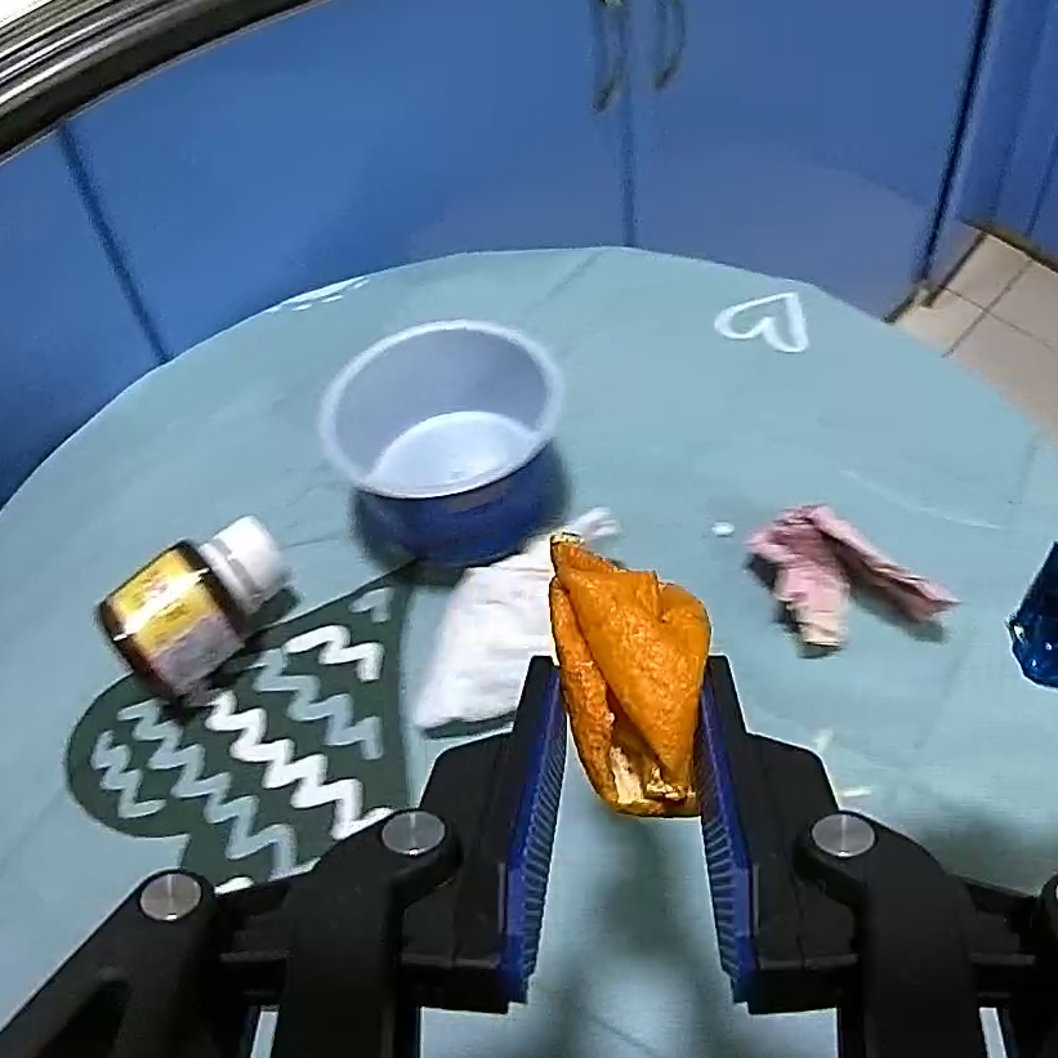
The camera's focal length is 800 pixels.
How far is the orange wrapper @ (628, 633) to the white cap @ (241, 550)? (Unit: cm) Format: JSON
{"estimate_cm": 19.4}
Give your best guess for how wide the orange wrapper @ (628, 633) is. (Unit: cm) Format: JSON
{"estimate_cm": 2.0}
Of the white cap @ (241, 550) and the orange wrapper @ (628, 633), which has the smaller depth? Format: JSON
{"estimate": "orange wrapper"}
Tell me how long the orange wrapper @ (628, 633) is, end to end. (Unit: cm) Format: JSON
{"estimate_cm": 3.6}
